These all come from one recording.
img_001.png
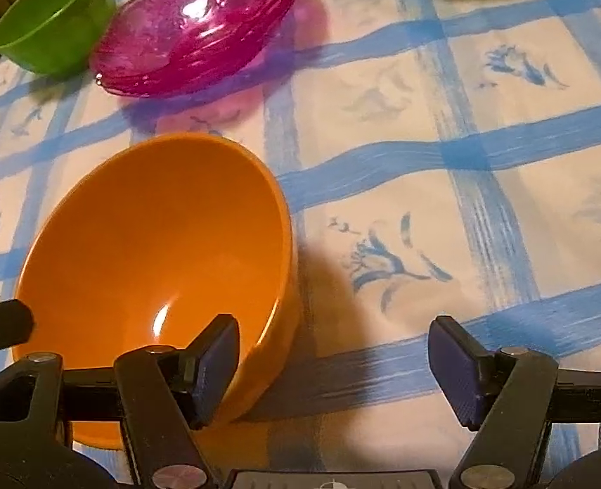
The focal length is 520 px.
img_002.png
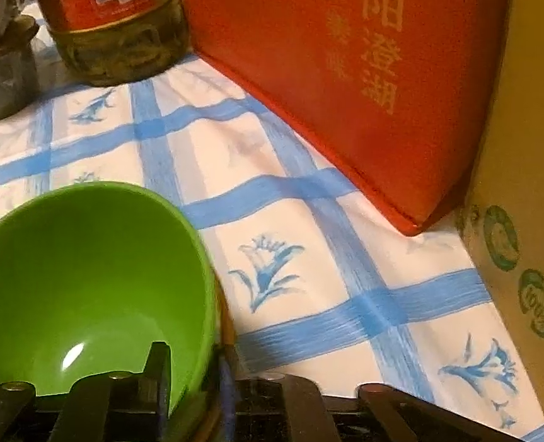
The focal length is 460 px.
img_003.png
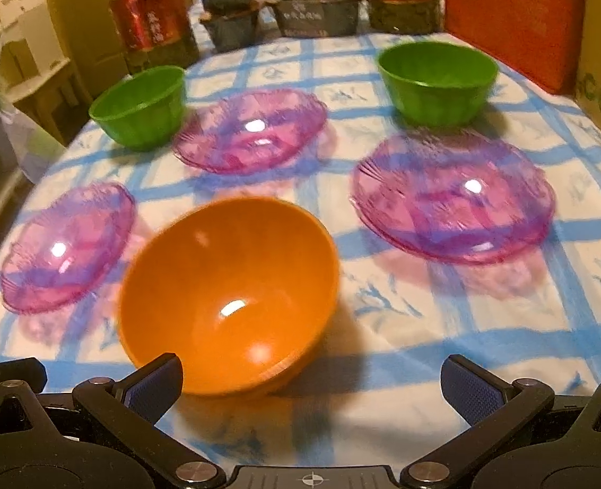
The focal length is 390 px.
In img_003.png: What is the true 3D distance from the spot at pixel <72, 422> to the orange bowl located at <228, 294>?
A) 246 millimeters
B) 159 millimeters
A
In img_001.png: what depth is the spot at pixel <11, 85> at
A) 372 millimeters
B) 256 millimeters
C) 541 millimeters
C
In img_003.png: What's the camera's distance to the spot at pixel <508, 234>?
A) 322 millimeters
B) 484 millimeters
A
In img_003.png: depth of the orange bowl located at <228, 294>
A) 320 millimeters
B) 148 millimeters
A
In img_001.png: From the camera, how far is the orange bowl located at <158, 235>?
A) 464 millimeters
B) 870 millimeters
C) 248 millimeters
C
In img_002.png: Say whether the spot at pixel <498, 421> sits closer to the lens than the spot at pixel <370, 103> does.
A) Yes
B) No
A
